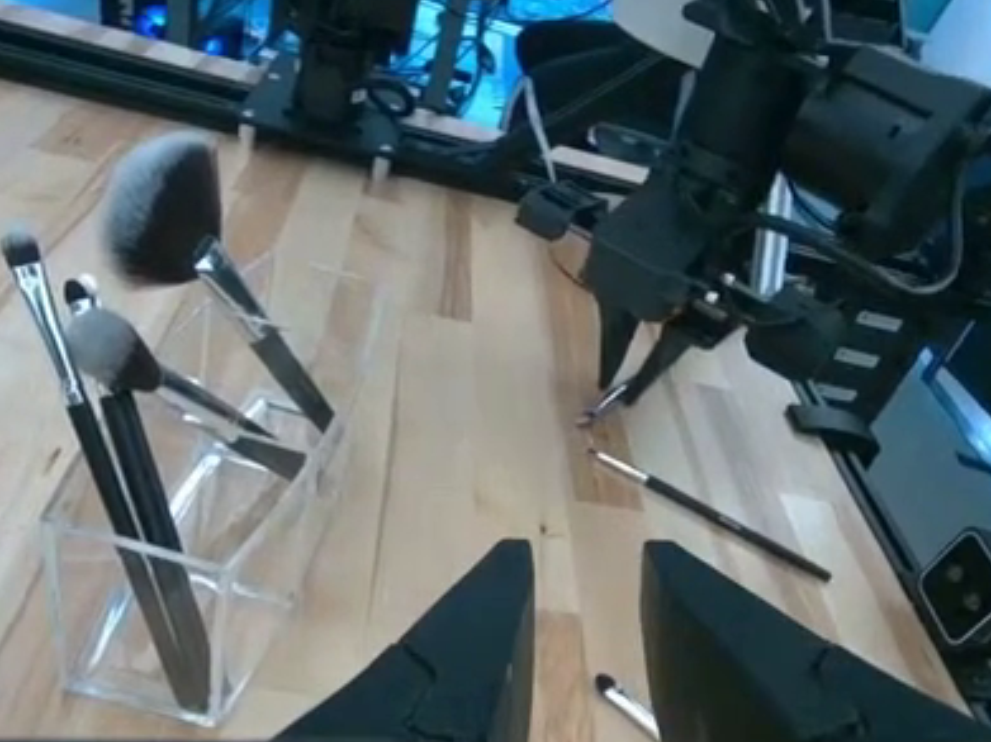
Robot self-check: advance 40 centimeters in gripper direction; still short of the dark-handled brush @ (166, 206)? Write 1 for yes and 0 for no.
0
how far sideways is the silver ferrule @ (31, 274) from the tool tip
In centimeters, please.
Left 14.9 centimeters
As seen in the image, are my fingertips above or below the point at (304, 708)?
Above
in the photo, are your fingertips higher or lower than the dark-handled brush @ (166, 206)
Lower
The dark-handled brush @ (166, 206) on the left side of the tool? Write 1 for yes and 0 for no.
1
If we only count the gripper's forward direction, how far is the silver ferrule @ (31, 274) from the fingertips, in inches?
5.4 inches
